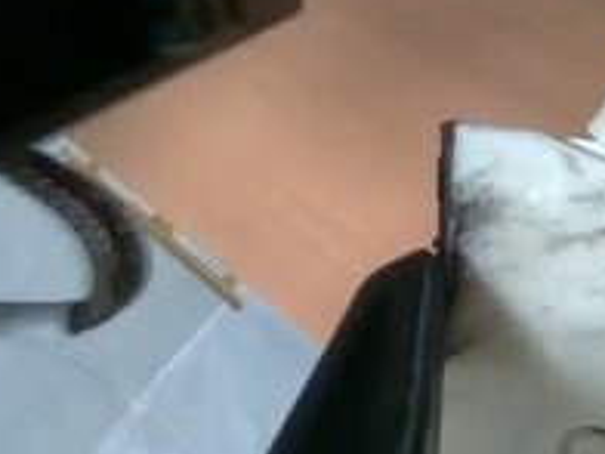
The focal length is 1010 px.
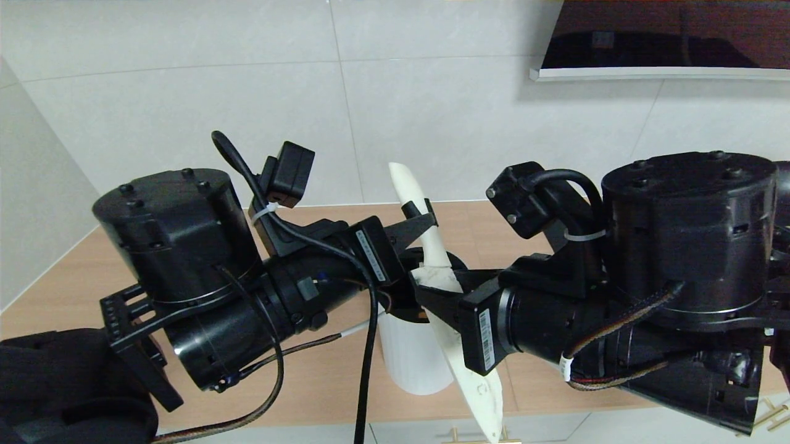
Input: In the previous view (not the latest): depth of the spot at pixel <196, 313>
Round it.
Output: around 6 ft
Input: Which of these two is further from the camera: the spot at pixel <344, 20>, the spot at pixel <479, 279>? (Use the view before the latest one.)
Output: the spot at pixel <344, 20>
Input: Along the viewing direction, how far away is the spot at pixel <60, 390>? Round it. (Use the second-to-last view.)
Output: around 6 ft
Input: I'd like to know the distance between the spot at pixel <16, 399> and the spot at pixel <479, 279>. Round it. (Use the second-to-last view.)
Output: around 5 ft
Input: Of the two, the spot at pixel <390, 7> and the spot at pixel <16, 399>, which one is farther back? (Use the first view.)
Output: the spot at pixel <16, 399>
